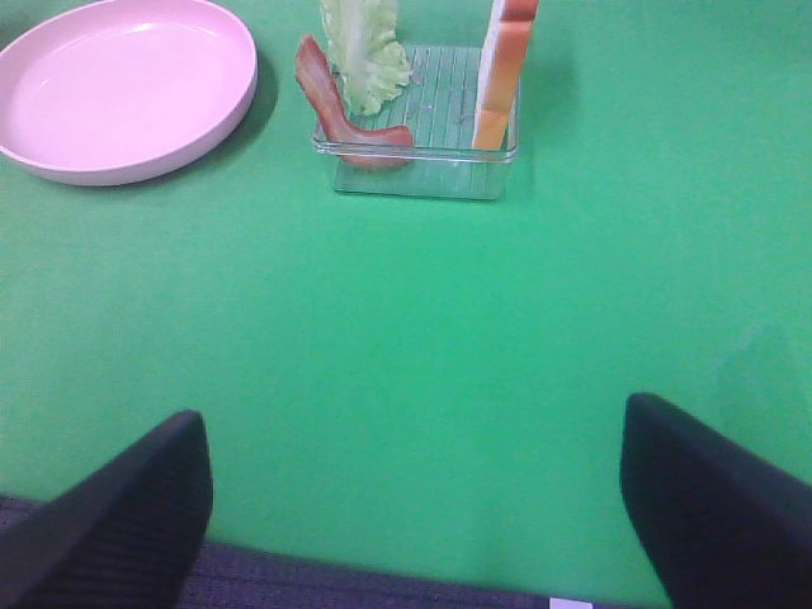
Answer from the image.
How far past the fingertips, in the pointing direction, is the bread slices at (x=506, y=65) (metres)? 0.27 metres in the pointing direction.
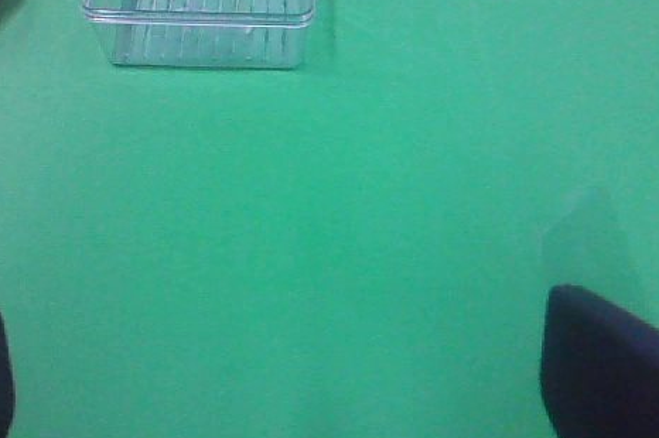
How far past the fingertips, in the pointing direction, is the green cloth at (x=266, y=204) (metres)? 0.24 metres in the pointing direction.
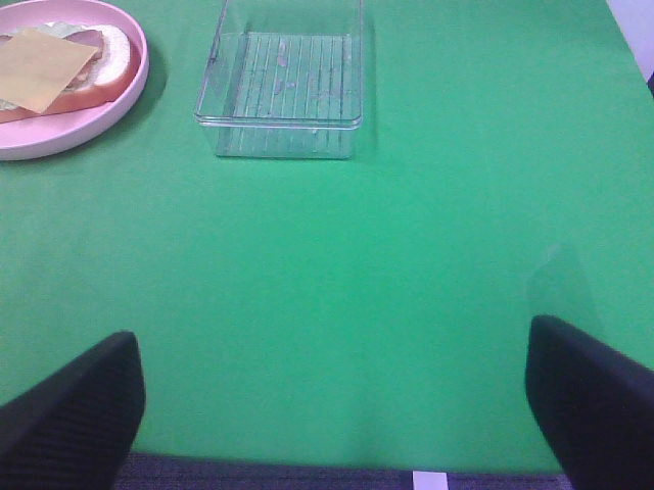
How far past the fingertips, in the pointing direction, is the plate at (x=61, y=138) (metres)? 0.31 metres in the pointing direction.
